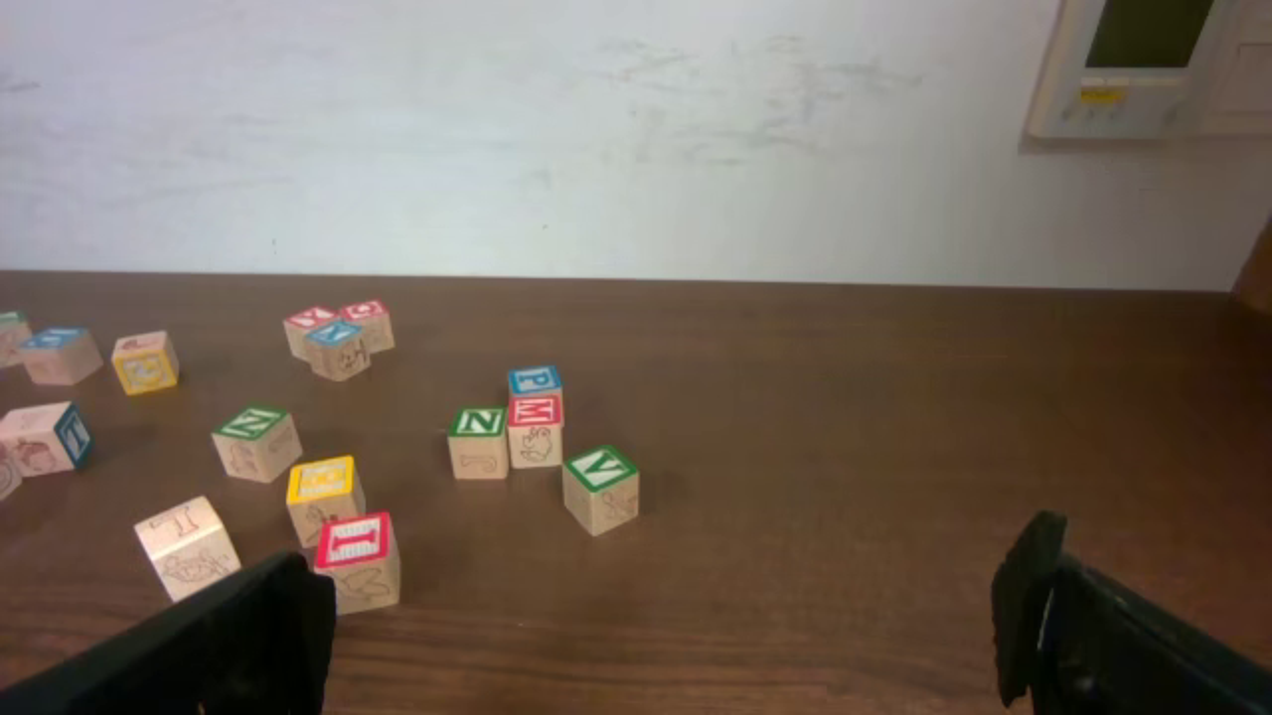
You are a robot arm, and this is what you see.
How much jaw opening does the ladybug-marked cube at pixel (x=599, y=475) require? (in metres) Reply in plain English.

The physical width of the ladybug-marked cube at pixel (x=599, y=475) comes out to 0.042 metres.

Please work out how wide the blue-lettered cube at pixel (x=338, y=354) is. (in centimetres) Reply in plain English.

The blue-lettered cube at pixel (x=338, y=354) measures 4.1 centimetres across.

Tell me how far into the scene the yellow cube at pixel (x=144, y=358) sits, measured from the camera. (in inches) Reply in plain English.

The range from the camera to the yellow cube at pixel (x=144, y=358) is 17.3 inches.

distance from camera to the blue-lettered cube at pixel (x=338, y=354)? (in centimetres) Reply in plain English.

Measured from the camera, the blue-lettered cube at pixel (x=338, y=354) is 45.5 centimetres away.

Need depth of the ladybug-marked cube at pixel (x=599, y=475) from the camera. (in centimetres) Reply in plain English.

The camera is separated from the ladybug-marked cube at pixel (x=599, y=475) by 33.0 centimetres.

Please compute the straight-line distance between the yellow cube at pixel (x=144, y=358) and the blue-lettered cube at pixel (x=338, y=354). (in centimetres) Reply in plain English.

The distance separating the yellow cube at pixel (x=144, y=358) and the blue-lettered cube at pixel (x=338, y=354) is roughly 12.9 centimetres.

